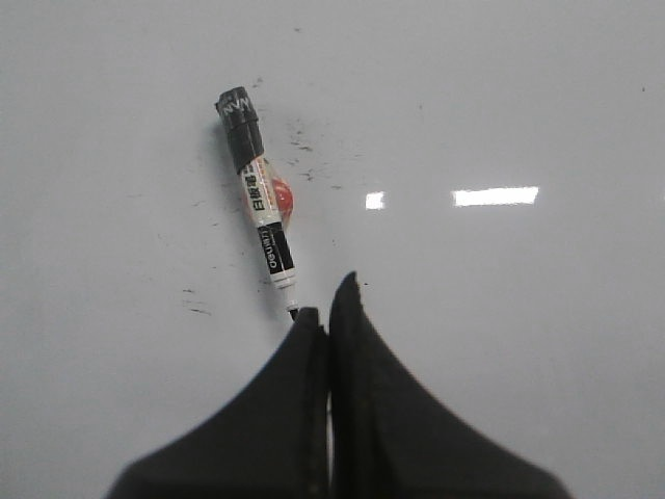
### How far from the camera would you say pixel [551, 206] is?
31.6 centimeters.

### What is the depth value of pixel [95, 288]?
31.8 centimeters.

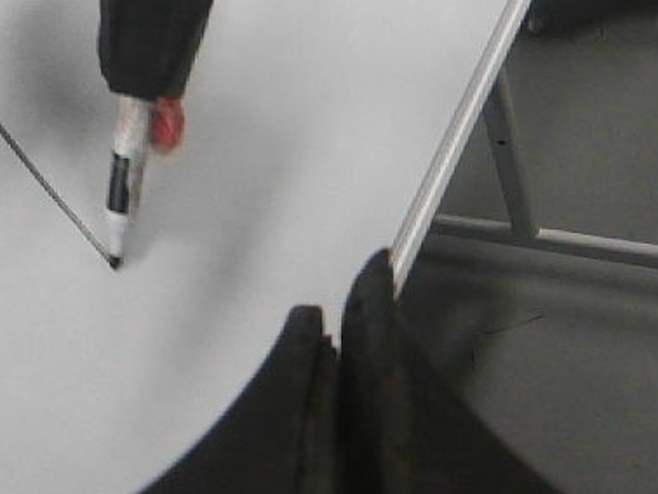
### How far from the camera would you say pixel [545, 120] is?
151.7 centimeters.

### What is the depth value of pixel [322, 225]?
43.7 centimeters.

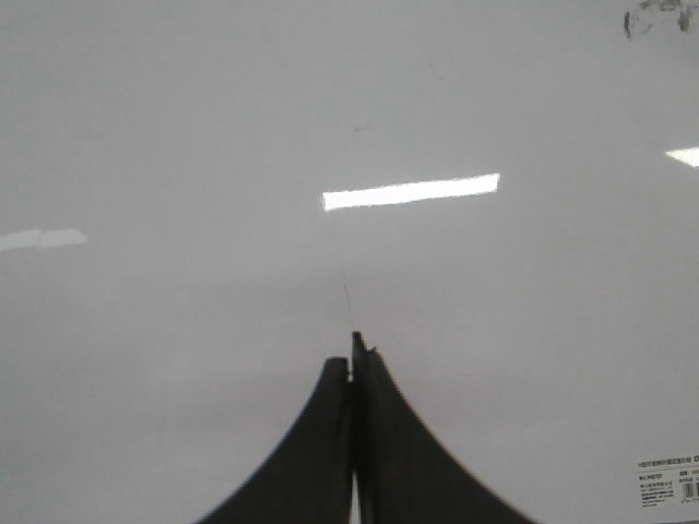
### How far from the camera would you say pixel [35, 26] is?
30.8 centimeters.

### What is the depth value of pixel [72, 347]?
29.3 centimeters.

